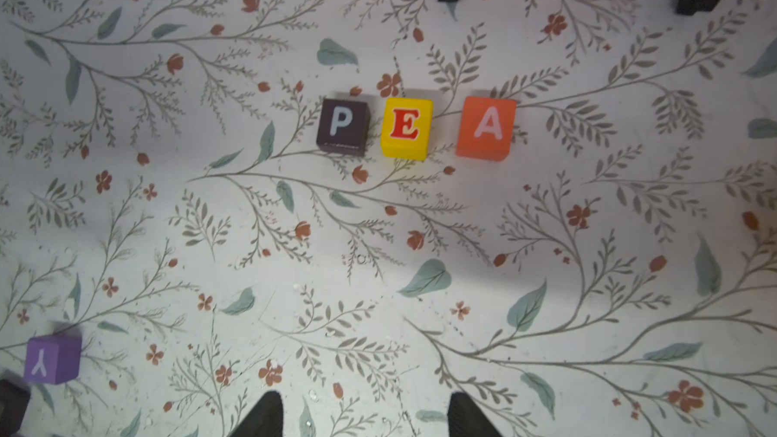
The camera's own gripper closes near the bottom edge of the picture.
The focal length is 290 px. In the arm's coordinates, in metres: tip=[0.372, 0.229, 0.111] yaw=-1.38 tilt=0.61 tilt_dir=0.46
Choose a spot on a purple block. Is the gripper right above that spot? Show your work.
Purple block: pixel (53, 354)
Going straight down, the gripper lands at: (394, 349)
Gap right in the picture ≈ -0.250 m
Gap up in the picture ≈ -0.011 m
Picture right, in the arm's axes = (cos(yaw), sin(yaw)) = (cos(-1.38), sin(-1.38)) = (0.190, -0.982)
Picture up, in the arm's axes = (-sin(yaw), cos(yaw)) = (0.982, 0.190)
Move = gap right × picture right + gap up × picture up = -0.250 × (0.190, -0.982) + (-0.011) × (0.982, 0.190) = (-0.058, 0.243) m
New position = tip + move = (0.372, 0.229) + (-0.058, 0.243) = (0.314, 0.472) m
Length of the move = √((-0.058)² + 0.243²) = 0.250 m
Lined up (within 0.02 m)? 0.250 ≥ 0.02, so no
